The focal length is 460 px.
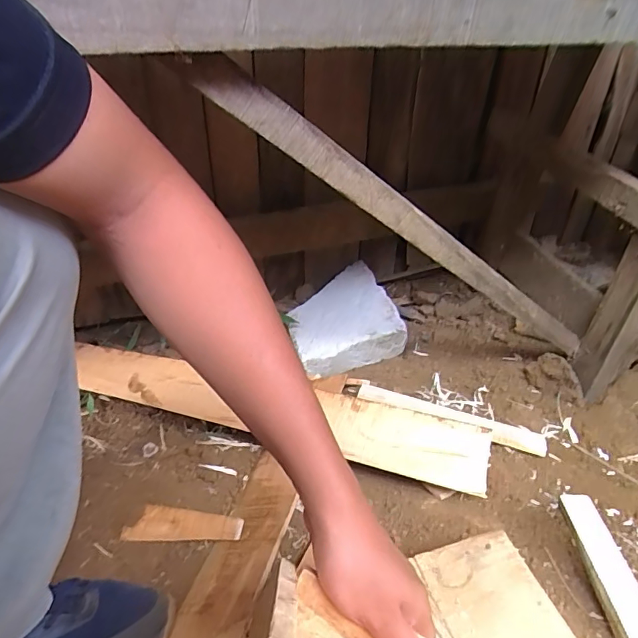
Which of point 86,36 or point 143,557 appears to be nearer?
point 86,36

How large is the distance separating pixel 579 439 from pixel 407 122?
0.553 m

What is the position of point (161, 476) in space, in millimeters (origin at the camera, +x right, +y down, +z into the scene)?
(-206, 207, 603)

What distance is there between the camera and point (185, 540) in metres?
0.565

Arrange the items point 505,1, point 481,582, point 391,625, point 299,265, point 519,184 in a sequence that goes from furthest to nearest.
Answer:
point 299,265 → point 519,184 → point 481,582 → point 505,1 → point 391,625

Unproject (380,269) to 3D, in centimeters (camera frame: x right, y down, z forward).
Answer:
(13.8, -11.1, 103.4)

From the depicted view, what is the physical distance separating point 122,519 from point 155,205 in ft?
1.524

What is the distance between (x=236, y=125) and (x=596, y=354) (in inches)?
26.60

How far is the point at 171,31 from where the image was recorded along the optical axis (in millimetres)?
316

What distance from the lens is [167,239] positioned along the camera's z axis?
28.8cm

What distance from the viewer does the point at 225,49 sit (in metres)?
0.340

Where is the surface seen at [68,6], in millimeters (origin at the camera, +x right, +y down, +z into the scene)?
(-156, -194, 285)

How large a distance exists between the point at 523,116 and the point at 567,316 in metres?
0.358

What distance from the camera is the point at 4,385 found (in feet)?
0.860

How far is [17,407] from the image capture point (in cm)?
27.1

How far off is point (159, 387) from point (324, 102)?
1.604 feet

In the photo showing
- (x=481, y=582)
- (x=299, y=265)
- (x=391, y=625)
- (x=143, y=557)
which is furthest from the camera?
(x=299, y=265)

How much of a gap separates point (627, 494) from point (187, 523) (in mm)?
561

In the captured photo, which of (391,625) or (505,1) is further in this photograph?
(505,1)

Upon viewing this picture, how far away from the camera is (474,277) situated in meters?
0.585

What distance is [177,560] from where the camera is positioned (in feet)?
1.828

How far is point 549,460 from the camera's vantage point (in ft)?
2.150

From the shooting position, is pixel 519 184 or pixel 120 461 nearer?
pixel 120 461
